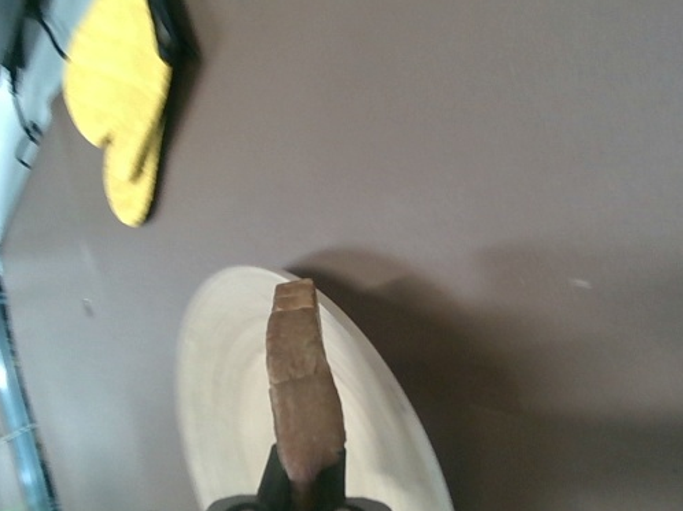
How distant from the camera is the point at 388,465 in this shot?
0.295 metres

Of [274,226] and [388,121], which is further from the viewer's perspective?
[274,226]

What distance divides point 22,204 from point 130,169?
24.71 inches

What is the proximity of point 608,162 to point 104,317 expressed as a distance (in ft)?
2.269

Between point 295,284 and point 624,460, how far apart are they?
15.8 centimetres

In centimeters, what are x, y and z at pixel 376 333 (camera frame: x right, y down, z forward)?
(2.2, 4.8, 32.4)

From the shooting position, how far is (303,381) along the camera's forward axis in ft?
0.505

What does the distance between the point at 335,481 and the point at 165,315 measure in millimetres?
473

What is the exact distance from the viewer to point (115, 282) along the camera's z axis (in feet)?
2.218

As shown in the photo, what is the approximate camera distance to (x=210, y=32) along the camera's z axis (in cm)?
41.7

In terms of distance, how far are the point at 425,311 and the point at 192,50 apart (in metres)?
0.297

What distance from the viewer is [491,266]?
256mm

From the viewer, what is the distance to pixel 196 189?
0.471 meters

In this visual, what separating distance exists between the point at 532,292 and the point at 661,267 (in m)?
0.055

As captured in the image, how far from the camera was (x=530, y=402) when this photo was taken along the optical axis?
0.250m

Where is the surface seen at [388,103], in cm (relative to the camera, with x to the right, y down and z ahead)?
(2.6, -8.2, 29.2)

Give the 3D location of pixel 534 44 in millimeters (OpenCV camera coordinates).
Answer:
(81, -89, 227)

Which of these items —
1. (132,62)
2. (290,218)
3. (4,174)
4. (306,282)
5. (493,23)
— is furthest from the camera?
(4,174)

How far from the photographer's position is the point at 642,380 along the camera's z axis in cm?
20.9

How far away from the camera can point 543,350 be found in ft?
0.790

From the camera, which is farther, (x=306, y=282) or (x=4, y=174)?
(x=4, y=174)

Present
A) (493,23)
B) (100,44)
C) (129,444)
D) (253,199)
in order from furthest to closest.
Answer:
1. (129,444)
2. (100,44)
3. (253,199)
4. (493,23)

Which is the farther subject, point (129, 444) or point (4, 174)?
point (4, 174)
